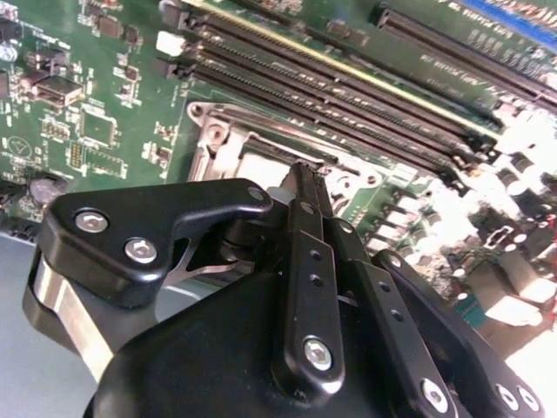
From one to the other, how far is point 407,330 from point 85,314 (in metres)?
0.07

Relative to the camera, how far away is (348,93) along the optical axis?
154 mm

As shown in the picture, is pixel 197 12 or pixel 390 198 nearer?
pixel 197 12

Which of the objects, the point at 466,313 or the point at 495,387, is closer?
the point at 495,387

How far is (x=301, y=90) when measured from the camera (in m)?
0.15

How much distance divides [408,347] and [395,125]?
113 millimetres

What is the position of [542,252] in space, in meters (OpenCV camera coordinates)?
(0.142, 0.025, 0.182)

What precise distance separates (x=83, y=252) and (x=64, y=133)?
0.460ft

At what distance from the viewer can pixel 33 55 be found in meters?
0.15

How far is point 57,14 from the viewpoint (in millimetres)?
145

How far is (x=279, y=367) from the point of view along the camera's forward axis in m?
0.06

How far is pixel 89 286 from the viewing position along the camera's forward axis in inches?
2.73

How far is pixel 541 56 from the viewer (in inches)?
5.61

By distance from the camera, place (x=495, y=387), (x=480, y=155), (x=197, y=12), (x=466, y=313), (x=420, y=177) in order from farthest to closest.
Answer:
1. (x=466, y=313)
2. (x=420, y=177)
3. (x=480, y=155)
4. (x=197, y=12)
5. (x=495, y=387)

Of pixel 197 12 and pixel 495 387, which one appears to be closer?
pixel 495 387

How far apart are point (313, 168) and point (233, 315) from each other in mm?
115

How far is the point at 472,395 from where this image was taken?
0.08 metres

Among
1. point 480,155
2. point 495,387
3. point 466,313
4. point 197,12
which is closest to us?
point 495,387

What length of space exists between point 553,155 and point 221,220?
0.17m

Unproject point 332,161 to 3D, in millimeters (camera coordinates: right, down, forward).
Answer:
(27, -23, 172)

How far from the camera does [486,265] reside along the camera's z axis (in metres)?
0.20

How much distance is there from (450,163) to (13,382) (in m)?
0.23

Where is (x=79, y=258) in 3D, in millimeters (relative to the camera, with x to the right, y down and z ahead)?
(-39, 10, 67)
